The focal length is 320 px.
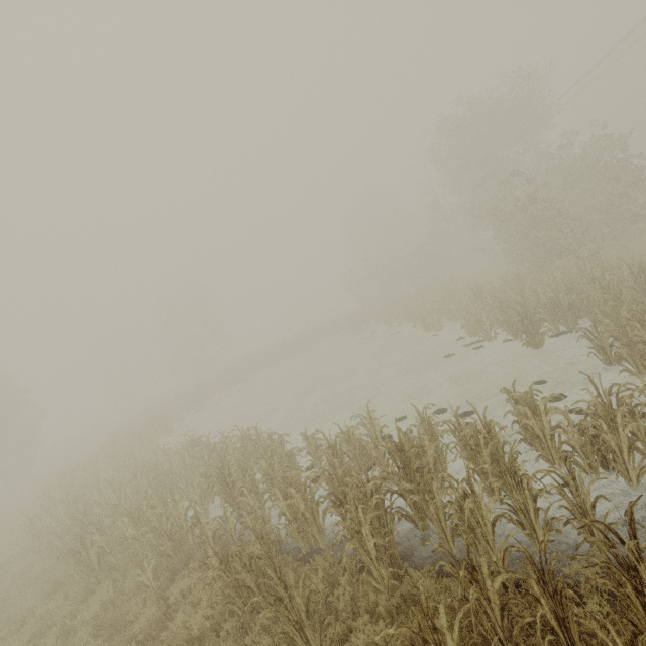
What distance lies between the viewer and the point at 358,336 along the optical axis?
1203 inches

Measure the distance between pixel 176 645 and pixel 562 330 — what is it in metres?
14.8

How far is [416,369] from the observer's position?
16406mm

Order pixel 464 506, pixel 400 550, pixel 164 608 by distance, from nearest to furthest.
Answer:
pixel 464 506 → pixel 400 550 → pixel 164 608

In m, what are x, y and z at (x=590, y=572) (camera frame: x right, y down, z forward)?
(3.50, 3.27, 4.22)

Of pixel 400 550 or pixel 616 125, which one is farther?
pixel 616 125

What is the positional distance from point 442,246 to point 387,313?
550 inches

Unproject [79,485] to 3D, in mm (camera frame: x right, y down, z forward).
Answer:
(-12122, 8056, 16062)

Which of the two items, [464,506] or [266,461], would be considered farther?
[266,461]

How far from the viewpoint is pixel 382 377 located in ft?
57.9

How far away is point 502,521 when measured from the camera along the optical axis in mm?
5969

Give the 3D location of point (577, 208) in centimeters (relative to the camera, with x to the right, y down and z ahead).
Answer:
(1584, -712, 2008)

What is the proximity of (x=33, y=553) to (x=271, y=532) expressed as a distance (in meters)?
12.3

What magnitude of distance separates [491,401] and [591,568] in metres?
6.72

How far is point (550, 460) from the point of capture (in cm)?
646

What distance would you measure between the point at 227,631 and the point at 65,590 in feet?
22.1

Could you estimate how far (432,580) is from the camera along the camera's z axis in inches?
194

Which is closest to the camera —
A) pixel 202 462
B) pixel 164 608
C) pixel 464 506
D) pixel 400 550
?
pixel 464 506

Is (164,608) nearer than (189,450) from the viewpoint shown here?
Yes

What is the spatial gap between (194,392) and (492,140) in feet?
108

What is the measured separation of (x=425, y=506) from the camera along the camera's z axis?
18.6ft
